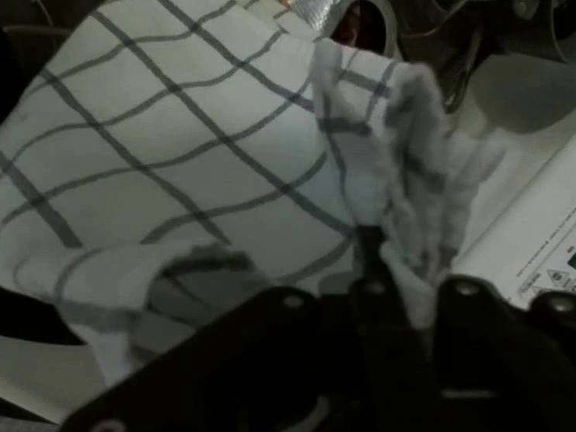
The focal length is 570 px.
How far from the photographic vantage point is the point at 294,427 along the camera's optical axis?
0.121 m

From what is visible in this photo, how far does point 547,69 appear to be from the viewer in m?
0.660

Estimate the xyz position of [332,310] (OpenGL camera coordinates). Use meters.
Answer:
(0.010, -0.021, -0.128)

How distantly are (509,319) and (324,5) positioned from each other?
0.343 metres

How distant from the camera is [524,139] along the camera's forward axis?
0.640m

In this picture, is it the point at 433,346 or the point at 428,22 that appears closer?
the point at 433,346

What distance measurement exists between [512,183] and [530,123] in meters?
0.081

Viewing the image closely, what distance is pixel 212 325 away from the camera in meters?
0.112

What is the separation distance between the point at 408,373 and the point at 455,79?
0.548m

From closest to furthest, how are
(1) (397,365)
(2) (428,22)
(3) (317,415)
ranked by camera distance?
(1) (397,365), (3) (317,415), (2) (428,22)

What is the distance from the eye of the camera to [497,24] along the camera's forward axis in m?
0.549

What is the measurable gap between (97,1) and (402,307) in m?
0.340

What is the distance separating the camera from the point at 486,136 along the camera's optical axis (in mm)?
661

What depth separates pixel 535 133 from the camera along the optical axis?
2.088 ft

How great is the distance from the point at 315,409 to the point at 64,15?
0.336 m

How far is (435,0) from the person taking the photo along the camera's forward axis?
0.539m

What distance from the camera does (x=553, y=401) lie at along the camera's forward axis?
0.087 metres

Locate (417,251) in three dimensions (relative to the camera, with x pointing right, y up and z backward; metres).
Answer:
(0.033, -0.009, -0.148)

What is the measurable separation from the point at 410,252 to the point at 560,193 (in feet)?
1.470

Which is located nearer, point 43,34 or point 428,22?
point 43,34

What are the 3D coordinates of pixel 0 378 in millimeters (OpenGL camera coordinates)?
(-221, -125, -438)

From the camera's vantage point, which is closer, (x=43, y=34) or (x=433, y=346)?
(x=433, y=346)

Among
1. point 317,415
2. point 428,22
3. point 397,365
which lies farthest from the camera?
point 428,22
